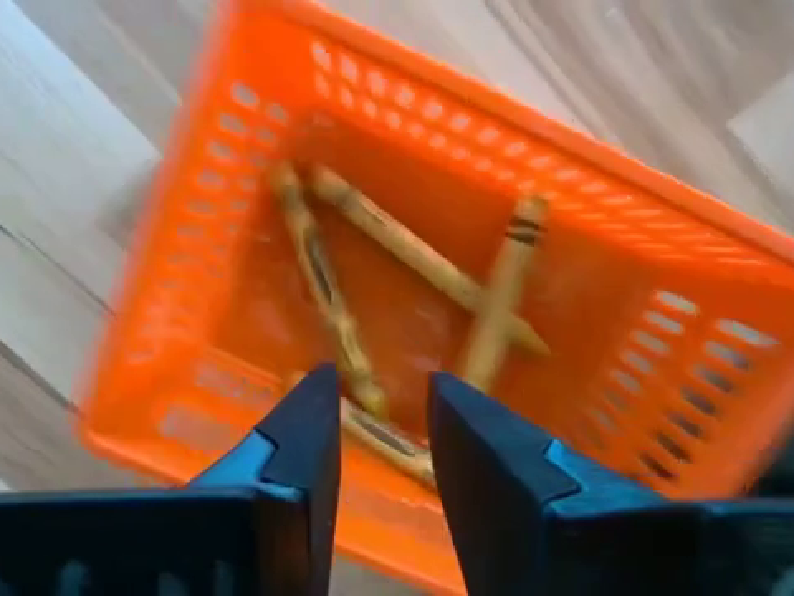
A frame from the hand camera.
Prompt: To grab the orange basket @ x=693, y=313, do I steer left or right?
Response: right

Prompt: Question for the scene: gripper goes 4 centimetres ahead in its facing direction — is the yellow crayon @ x=333, y=189 still beyond it? Reply YES or NO.
Response: YES

Prompt: What distance along the pointing axis separates the jaws from the orange basket @ x=693, y=313?
Response: 4.8 centimetres

Prompt: Is the yellow crayon @ x=333, y=189 on the gripper's right or left side?
Response: left

Prompt: How far vertically does the yellow crayon @ x=333, y=189 sit from the gripper's forward line, in the gripper's own frame?
Response: up: 2.9 centimetres

